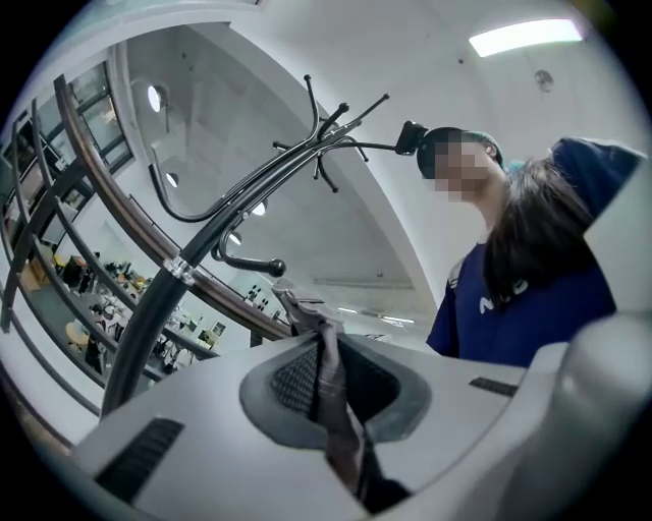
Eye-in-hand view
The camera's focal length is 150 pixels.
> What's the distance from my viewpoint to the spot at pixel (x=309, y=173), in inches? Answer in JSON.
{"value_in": 106.0}
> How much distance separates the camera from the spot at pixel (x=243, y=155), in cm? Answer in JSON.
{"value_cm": 270.7}
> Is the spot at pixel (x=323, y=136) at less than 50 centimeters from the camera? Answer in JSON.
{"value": true}
